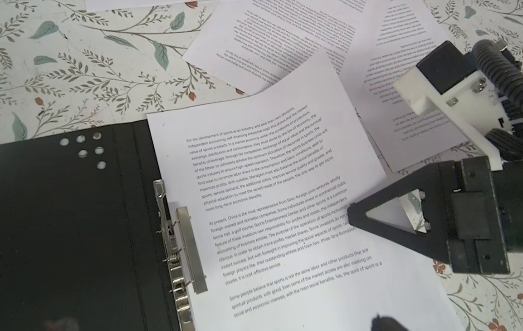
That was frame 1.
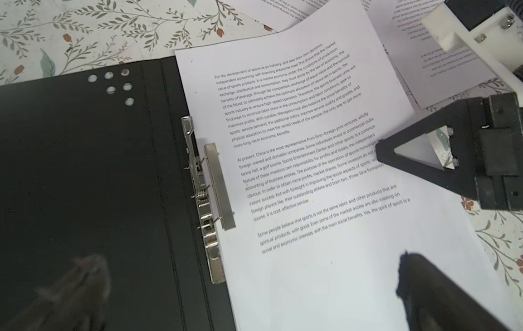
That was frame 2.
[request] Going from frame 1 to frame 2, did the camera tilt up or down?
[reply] Down
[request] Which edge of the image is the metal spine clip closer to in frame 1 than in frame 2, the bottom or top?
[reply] Bottom
